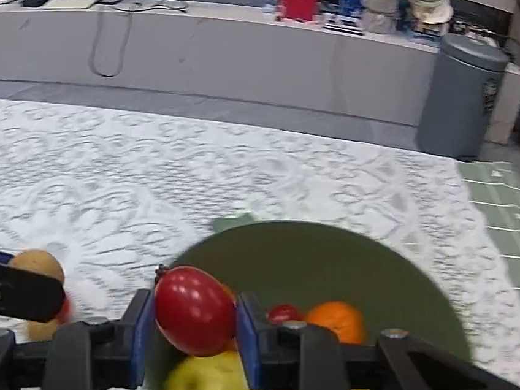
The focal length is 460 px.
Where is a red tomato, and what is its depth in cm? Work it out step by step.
Position in the image: (195, 308)
Opposite edges: (193, 267), (197, 355)
Size in the image = √((197 - 193)² + (355 - 267)²) = 88 px
Actual size ≈ 3.0 cm
Depth = focal length × actual size / size in the image = 460 × 3.0 / 88 = 15.7 cm
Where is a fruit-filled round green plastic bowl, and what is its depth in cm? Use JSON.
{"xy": [300, 263], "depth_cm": 32.4}
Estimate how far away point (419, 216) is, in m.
0.47
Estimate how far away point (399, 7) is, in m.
1.54
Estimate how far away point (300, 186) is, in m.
0.51
